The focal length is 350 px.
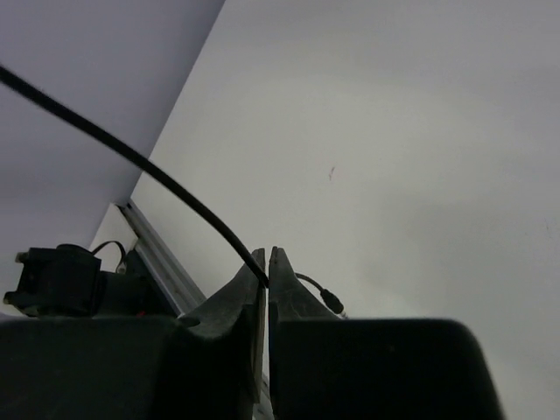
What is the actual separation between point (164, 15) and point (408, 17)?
0.497 m

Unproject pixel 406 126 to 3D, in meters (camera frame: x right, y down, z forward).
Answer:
(0.100, -0.069, 0.276)

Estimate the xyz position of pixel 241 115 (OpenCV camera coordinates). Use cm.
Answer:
(-5.4, -13.0, 46.1)

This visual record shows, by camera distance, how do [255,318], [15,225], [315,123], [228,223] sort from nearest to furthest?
1. [255,318]
2. [315,123]
3. [228,223]
4. [15,225]

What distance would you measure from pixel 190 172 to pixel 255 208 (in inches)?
6.97

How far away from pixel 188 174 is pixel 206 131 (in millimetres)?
69

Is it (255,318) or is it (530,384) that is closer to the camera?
(255,318)

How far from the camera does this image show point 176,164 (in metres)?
0.553

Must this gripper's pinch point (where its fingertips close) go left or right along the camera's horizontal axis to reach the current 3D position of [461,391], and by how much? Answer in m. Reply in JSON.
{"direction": "right", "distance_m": 0.021}

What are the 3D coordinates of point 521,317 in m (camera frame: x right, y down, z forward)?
(0.131, 0.057, 0.186)

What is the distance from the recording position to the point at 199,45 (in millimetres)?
683

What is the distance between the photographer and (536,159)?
0.205 meters

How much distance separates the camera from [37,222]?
0.641 metres

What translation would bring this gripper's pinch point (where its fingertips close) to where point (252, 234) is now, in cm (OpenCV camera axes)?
(-2.6, 0.4, 21.9)

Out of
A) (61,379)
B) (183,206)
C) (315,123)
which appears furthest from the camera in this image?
(183,206)

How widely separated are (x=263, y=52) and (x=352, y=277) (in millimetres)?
346

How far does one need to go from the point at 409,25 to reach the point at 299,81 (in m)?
0.129

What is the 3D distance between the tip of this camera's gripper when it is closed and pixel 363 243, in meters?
0.140

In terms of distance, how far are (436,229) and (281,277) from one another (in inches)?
6.49

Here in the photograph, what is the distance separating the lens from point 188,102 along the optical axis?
23.36 inches

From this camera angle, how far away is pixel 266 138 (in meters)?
0.405

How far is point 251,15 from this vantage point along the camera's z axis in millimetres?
529

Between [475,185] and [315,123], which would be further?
[315,123]

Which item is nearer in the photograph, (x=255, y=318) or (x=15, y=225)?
(x=255, y=318)

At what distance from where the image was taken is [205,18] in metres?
0.672

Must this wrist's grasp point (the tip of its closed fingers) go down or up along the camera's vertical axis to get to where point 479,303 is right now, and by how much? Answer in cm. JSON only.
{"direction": "down", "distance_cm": 3.4}

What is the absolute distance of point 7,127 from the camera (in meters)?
0.566
